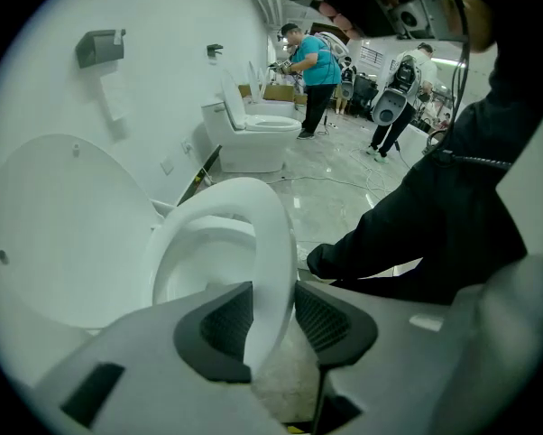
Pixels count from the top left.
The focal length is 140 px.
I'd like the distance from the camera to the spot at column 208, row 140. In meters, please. roughly 1.134 meters
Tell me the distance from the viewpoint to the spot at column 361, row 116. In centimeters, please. roughly 276.1 centimeters
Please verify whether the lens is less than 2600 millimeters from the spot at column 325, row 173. yes
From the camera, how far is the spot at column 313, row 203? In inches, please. roughly 38.8 inches
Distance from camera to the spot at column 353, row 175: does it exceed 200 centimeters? no
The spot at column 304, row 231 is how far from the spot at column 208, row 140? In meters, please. roughly 1.193 meters
